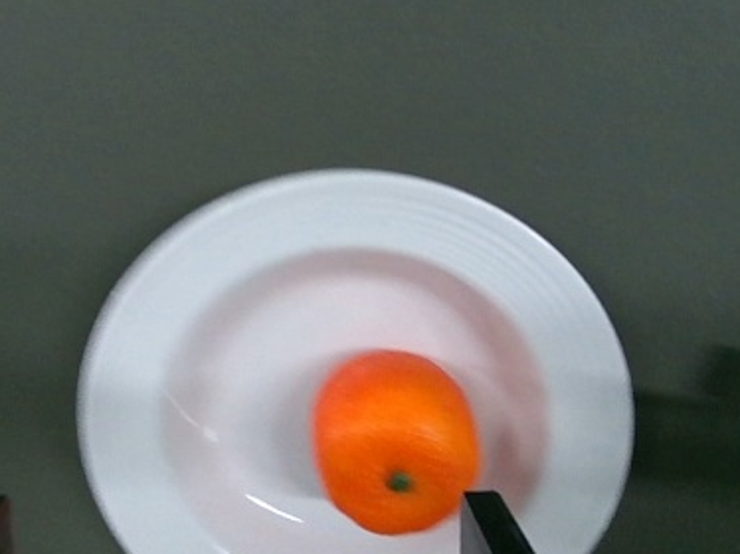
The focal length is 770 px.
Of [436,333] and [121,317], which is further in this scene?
[436,333]

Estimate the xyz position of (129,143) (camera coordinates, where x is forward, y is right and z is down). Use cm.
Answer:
(30.3, -9.8, -5.5)

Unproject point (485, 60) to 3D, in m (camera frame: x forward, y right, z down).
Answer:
(0.300, 0.044, -0.084)

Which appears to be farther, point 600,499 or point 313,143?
point 600,499

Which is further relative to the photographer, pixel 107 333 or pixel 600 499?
pixel 600 499

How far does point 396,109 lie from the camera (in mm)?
304

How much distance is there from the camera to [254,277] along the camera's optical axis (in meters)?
0.30

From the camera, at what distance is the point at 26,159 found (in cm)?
30.3

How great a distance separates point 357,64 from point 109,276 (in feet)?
0.45

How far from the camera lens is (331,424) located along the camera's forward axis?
290mm

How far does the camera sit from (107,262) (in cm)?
31.7

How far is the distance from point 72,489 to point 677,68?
0.32 meters

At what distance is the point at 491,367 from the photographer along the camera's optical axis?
1.064ft

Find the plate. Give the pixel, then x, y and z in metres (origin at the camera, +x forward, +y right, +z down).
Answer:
[244, 363], at (0.318, -0.053, 0.036)

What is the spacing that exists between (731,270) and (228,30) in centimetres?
22.6

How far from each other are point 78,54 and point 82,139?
0.03 m

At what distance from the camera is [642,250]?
1.070 ft

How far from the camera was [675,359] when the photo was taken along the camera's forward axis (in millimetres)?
341
